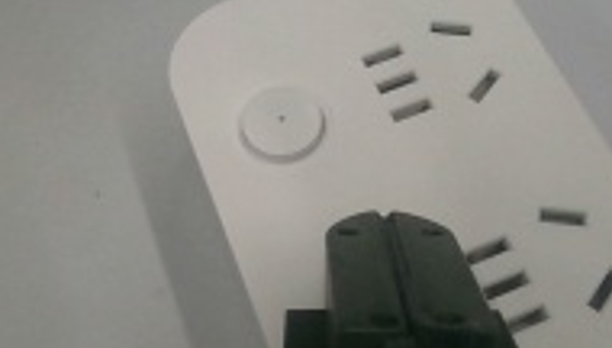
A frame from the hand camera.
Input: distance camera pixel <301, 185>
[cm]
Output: 12.2 cm
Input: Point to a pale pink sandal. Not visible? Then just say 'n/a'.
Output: n/a
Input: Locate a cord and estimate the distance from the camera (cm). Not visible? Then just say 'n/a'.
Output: n/a
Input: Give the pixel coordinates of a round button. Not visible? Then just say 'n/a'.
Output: <285, 124>
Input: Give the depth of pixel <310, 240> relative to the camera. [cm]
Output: 11.7 cm
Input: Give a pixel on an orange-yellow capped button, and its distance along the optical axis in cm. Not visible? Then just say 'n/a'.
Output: n/a
